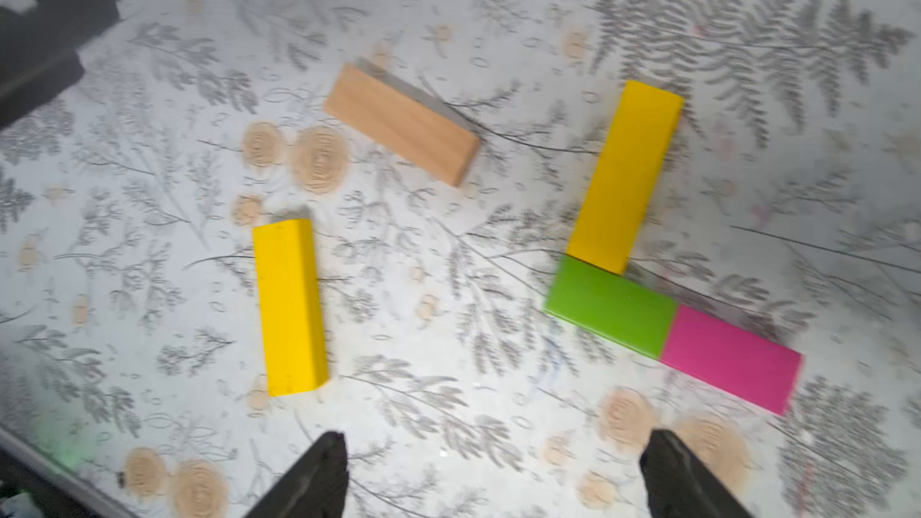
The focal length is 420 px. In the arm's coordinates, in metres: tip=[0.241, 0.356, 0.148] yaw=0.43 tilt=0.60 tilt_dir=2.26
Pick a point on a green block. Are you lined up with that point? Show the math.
Green block: pixel (612, 314)
Spot straight below the gripper: (540, 345)
Offset right in the picture ≈ 0.037 m
Offset up in the picture ≈ 0.018 m
Picture right, in the arm's axes = (cos(yaw), sin(yaw)) = (cos(0.43), sin(0.43)) = (0.909, 0.417)
Picture up, in the arm's axes = (-sin(yaw), cos(yaw)) = (-0.417, 0.909)
Move = offset right * picture right + offset up * picture up = 0.037 * (0.909, 0.417) + 0.018 * (-0.417, 0.909) = (0.026, 0.032) m
Target = tip + move = (0.241, 0.356) + (0.026, 0.032) = (0.267, 0.388) m
Distance to move = sqrt(0.026^2 + 0.032^2) = 0.041 m
Lined up (within 0.02 m)? 0.041 >= 0.02, so no
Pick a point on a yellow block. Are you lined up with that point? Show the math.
Yellow block: pixel (625, 176)
Spot straight below the gripper: (540, 345)
Offset right in the picture ≈ 0.044 m
Offset up in the picture ≈ 0.082 m
Picture right, in the arm's axes = (cos(yaw), sin(yaw)) = (cos(0.43), sin(0.43)) = (0.909, 0.417)
Picture up, in the arm's axes = (-sin(yaw), cos(yaw)) = (-0.417, 0.909)
Move = offset right * picture right + offset up * picture up = 0.044 * (0.909, 0.417) + 0.082 * (-0.417, 0.909) = (0.006, 0.093) m
Target = tip + move = (0.241, 0.356) + (0.006, 0.093) = (0.247, 0.449) m
Distance to move = sqrt(0.006^2 + 0.093^2) = 0.093 m
Lined up (within 0.02 m)? 0.093 >= 0.02, so no
